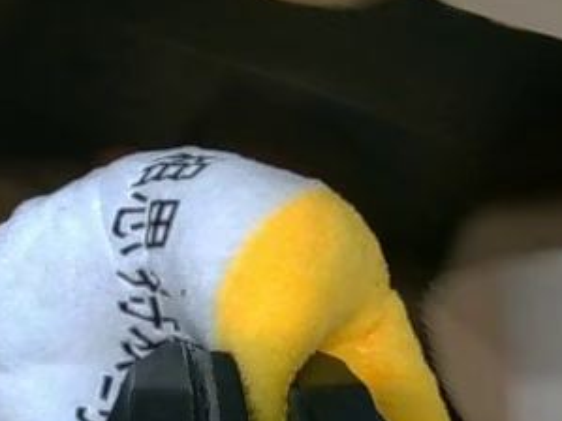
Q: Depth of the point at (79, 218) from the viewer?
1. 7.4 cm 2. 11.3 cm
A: 2
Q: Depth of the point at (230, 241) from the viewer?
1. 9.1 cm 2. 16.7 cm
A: 1
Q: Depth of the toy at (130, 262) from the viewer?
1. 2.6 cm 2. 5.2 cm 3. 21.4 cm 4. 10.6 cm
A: 4
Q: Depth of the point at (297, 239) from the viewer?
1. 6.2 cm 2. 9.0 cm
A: 2
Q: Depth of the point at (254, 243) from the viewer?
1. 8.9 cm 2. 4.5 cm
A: 1
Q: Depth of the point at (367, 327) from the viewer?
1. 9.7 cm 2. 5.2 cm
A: 1
